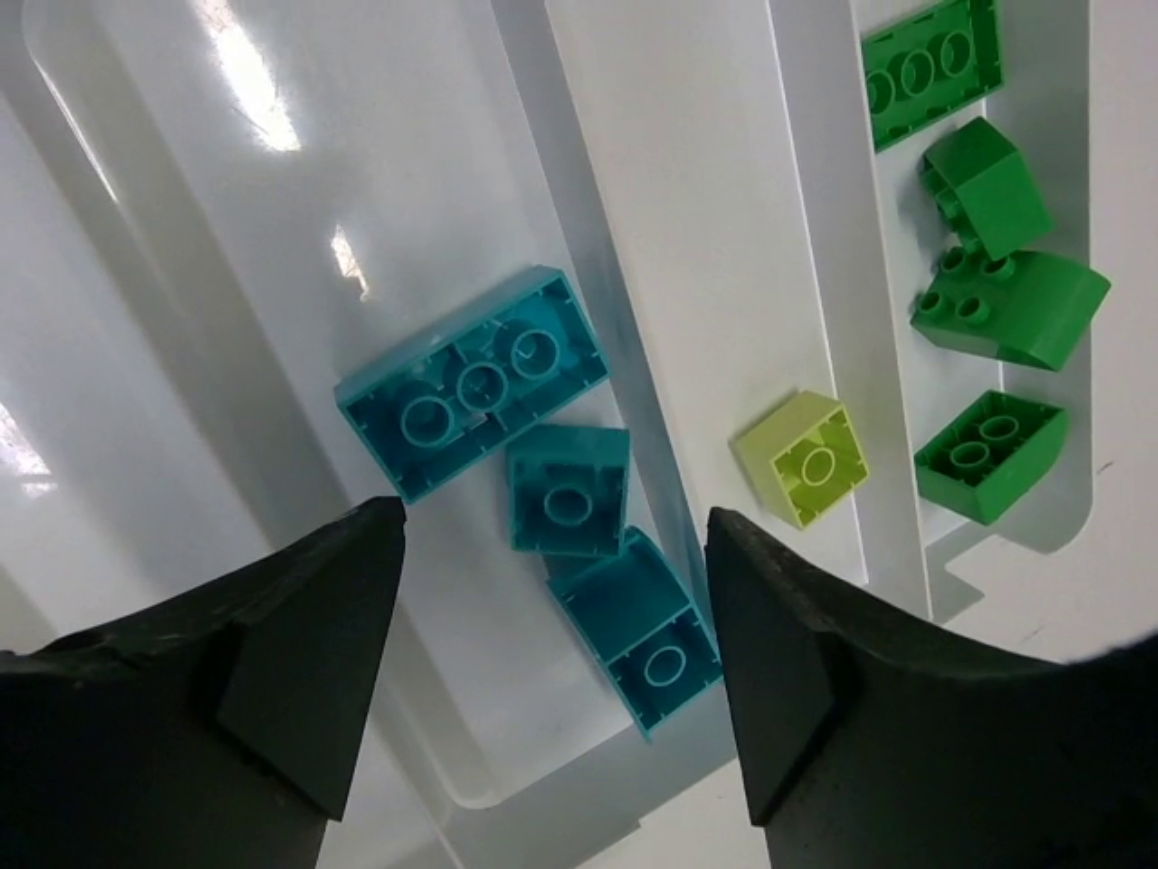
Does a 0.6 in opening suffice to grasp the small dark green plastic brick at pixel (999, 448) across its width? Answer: no
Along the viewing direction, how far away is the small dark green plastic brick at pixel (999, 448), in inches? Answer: Roughly 10.3 in.
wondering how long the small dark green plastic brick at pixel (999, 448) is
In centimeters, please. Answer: I'd guess 5.2 cm.
